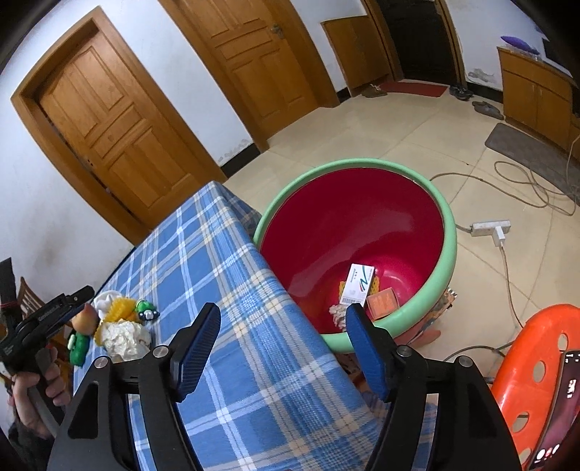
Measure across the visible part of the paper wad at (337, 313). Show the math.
Real size ≈ 4.3 cm
Edge pixels: (336, 326), (339, 303)
Size in pixels = √((339 - 336)² + (326 - 303)²) = 23 px
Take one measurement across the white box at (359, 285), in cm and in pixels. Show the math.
Real size ≈ 4.9 cm
Edge pixels: (345, 281), (369, 289)
Size in pixels = √((369 - 345)² + (289 - 281)²) = 25 px
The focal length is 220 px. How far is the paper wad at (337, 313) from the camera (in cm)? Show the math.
Depth = focal length × real size / size in pixels = 220 × 4.3 / 23 = 41.1 cm
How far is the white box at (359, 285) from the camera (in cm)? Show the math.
Depth = focal length × real size / size in pixels = 220 × 4.9 / 25 = 43.1 cm
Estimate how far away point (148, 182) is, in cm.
162.5
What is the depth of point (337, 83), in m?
1.705
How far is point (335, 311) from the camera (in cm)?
39.2
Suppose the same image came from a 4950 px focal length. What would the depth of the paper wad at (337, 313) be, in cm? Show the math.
Depth = focal length × real size / size in pixels = 4950 × 4.3 / 23 = 925.4 cm
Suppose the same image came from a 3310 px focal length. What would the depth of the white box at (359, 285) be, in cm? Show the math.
Depth = focal length × real size / size in pixels = 3310 × 4.9 / 25 = 648.8 cm
